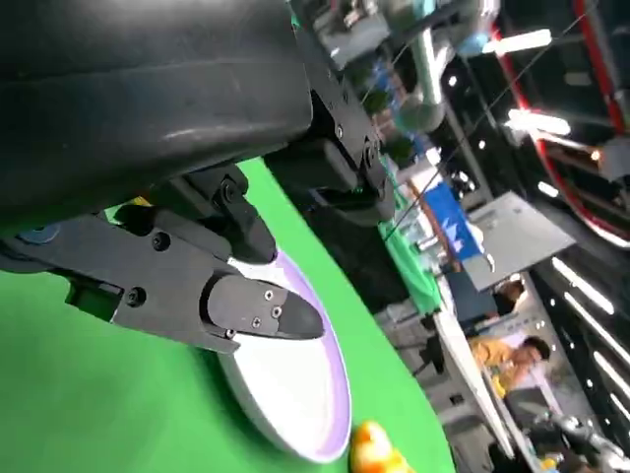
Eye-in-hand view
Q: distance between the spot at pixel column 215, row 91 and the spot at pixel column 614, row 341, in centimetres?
~677.5 centimetres
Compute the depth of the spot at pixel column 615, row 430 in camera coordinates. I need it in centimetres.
~515.5 centimetres
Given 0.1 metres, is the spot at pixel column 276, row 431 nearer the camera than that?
no
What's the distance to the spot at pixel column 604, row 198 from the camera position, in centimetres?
~523.5 centimetres
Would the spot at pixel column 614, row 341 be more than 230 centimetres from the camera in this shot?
yes
